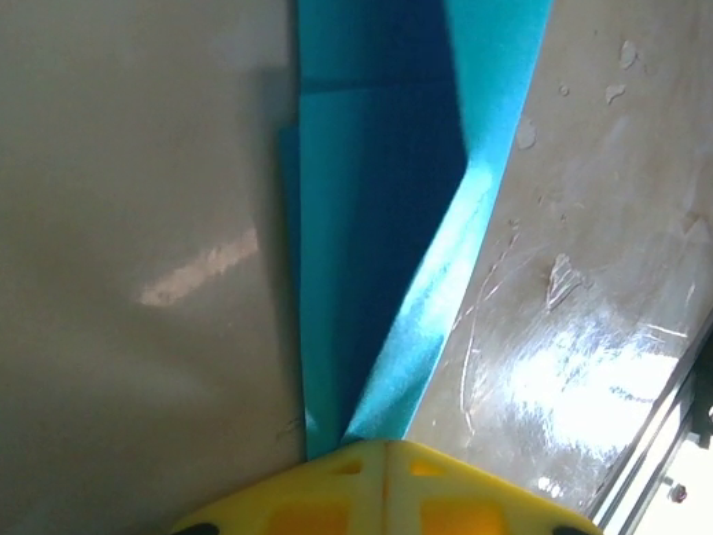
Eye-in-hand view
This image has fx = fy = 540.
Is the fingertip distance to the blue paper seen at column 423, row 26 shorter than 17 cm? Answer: Yep
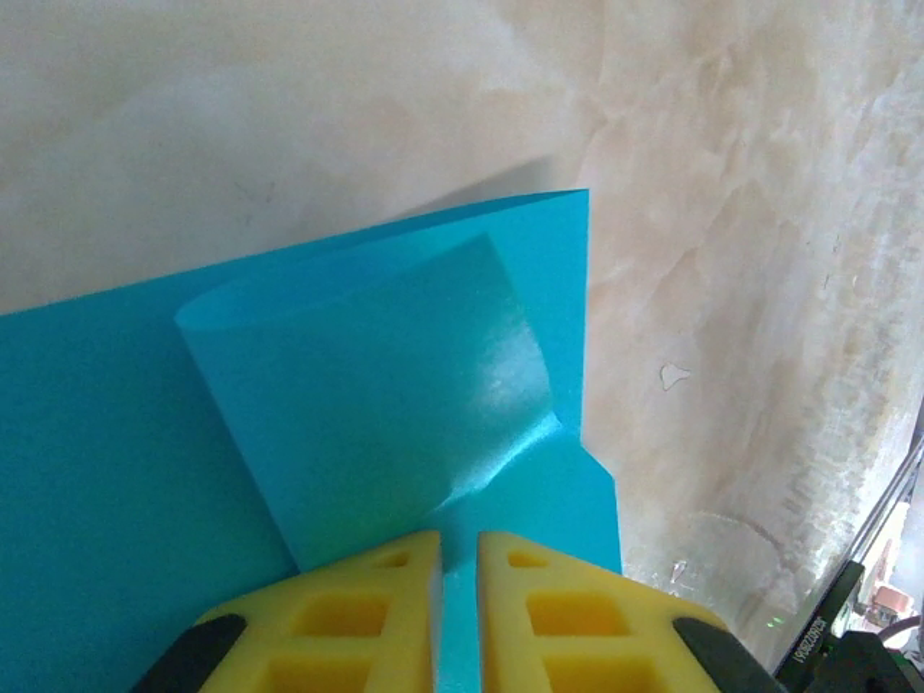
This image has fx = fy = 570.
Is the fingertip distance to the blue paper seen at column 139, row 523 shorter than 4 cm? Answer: Nope
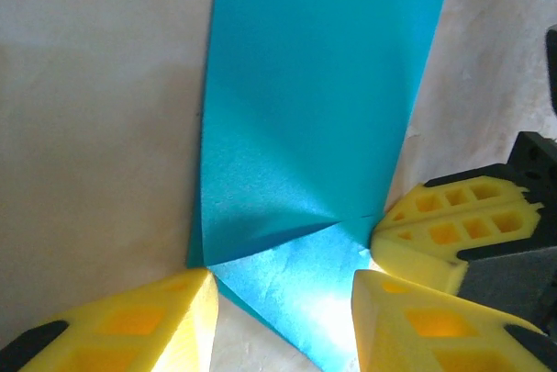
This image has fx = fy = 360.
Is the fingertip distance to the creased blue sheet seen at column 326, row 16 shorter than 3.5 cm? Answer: Nope
